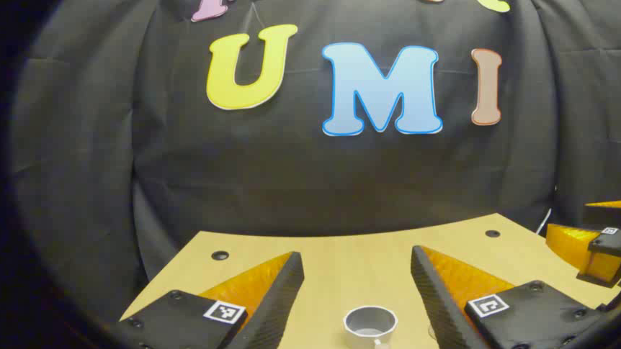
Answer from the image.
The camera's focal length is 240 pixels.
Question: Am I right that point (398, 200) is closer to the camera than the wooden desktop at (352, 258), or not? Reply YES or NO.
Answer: NO

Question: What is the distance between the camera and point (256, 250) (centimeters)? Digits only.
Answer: 68.2

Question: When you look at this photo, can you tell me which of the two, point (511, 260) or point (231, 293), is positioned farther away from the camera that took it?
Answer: point (511, 260)

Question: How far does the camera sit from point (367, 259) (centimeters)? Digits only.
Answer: 61.1

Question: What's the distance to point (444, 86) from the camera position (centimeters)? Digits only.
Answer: 62.9

